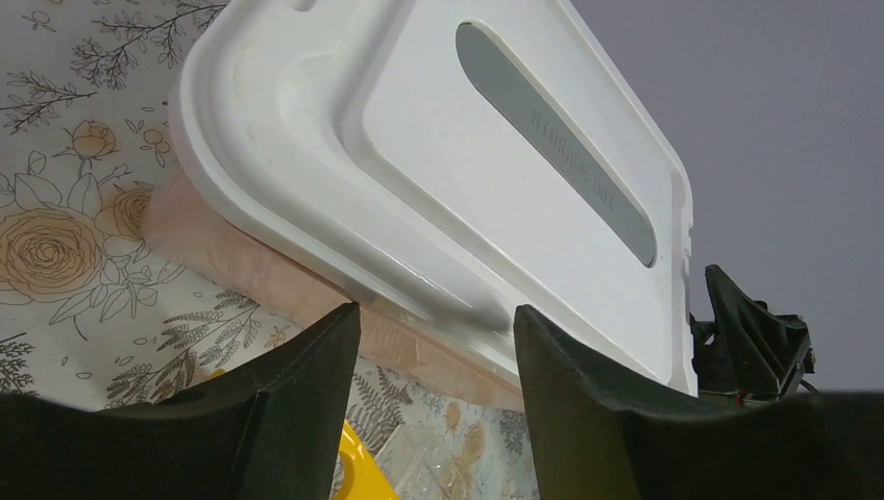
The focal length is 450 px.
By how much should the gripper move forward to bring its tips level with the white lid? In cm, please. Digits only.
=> 3.3
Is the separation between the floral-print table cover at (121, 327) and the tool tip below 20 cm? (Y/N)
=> Y.
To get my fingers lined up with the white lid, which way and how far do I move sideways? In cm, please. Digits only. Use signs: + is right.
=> -2.2
